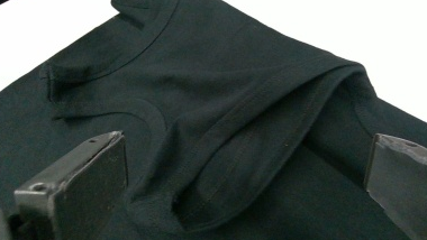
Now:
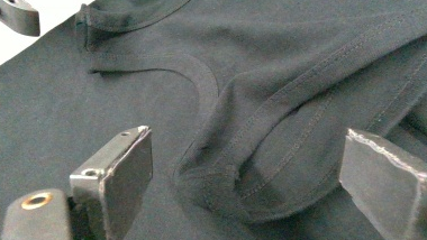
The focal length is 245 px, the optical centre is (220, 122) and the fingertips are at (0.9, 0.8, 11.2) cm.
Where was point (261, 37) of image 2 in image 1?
[198, 83]
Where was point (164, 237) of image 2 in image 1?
out of view
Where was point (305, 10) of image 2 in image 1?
[231, 60]
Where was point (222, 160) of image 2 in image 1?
[167, 187]
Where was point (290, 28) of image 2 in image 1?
[219, 76]
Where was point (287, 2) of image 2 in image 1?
[219, 54]
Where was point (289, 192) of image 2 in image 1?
[222, 208]
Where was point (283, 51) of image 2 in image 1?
[215, 94]
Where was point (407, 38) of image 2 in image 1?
[296, 84]
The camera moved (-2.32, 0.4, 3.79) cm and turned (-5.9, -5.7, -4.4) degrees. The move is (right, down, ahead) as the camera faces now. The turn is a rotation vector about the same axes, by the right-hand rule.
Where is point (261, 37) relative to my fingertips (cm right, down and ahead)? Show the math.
Match in image 1: (198, 83)
Lens distortion: small
With the camera's turn undone = (198, 83) rotated by (5.9, 5.7, 4.4) degrees = (226, 56)
Shift in x = 226 - 261 = -35 px
Pixels from centre = 226 - 220 = 6 px
Depth = (focal length · move right - pixels from centre · move ahead) / shift = (245 · (-2.32) - 6 · 3.79) / (-35) = (-568.4 - 22.74) / (-35) = -591.14 / (-35) = 16.9 cm
Right of the camera = (x - centre x) · depth / focal length = (261 - 220) · 16.9 / 245 = 2.8 cm
Down from the camera = (y - centre y) · depth / focal length = (37 - 122) · 16.9 / 245 = -5.9 cm
From the fingertips = (right, down, depth) - fingertips = (2.8, -5.9, 16.9) - (0.9, 0.8, 11.2) = (1.9, -6.7, 5.7) cm
Between the fingers? no
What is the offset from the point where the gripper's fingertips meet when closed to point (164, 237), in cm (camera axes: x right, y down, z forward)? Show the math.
Match in image 1: out of view, so can't triangulate
Depth by eye ≈ 13.8 cm
Right of the camera = (x - centre x) · depth / focal length = (164 - 220) · 13.8 / 245 = -3.2 cm
Down from the camera = (y - centre y) · depth / focal length = (237 - 122) · 13.8 / 245 = 6.5 cm
From the fingertips = (right, down, depth) - fingertips = (-3.2, 6.5, 13.8) - (0.9, 0.8, 11.2) = (-4.1, 5.7, 2.6) cm
Between the fingers? no
